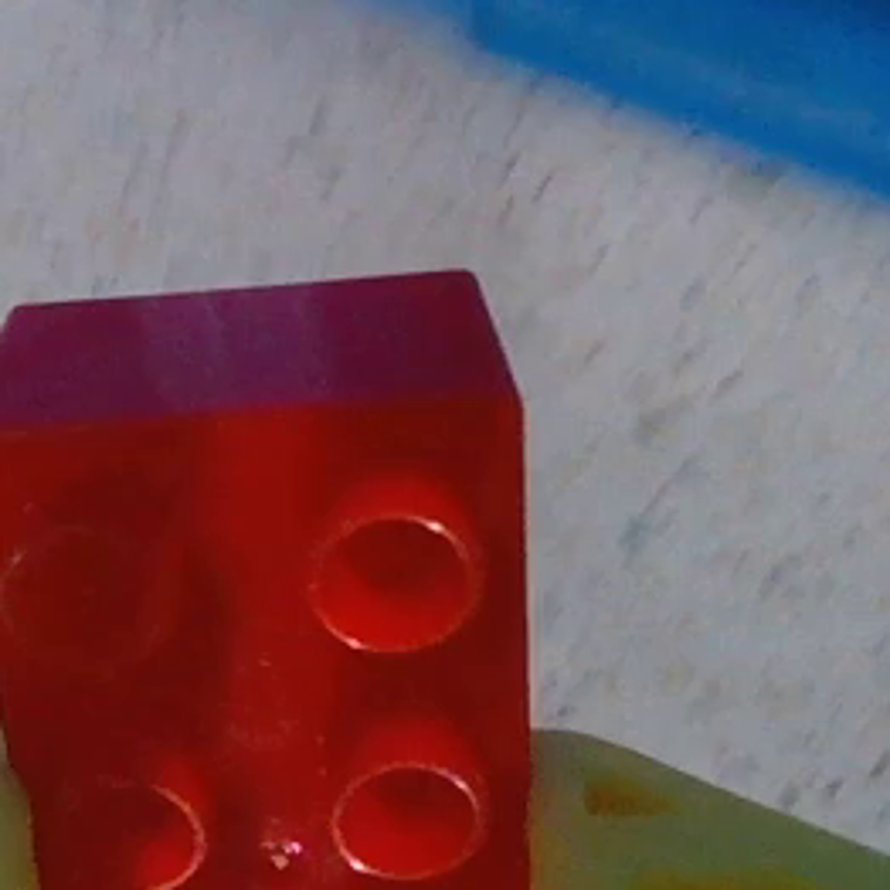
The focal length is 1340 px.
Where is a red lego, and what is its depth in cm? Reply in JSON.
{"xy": [239, 504], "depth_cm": 7.9}
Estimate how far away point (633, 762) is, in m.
0.084
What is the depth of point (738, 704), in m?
0.219
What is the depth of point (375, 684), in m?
0.082
